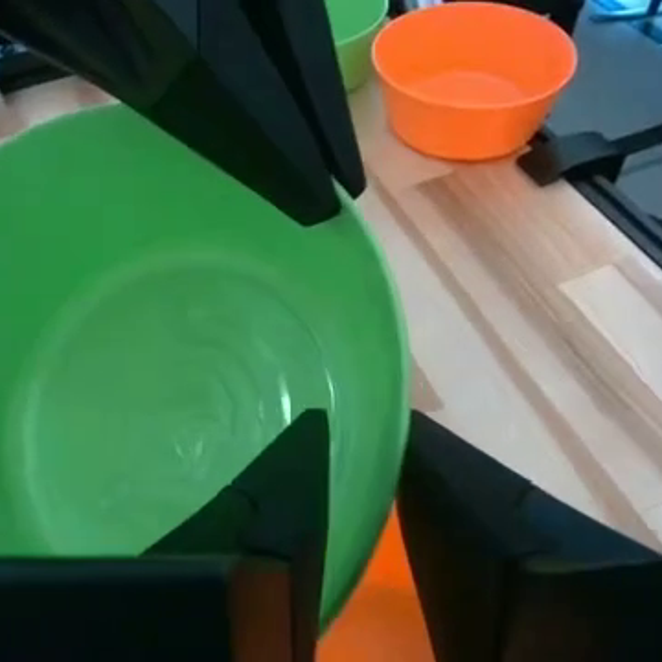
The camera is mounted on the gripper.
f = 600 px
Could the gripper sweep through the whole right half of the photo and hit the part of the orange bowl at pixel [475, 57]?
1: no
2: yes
2
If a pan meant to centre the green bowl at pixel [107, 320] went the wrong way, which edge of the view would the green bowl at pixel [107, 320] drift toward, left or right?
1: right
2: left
2
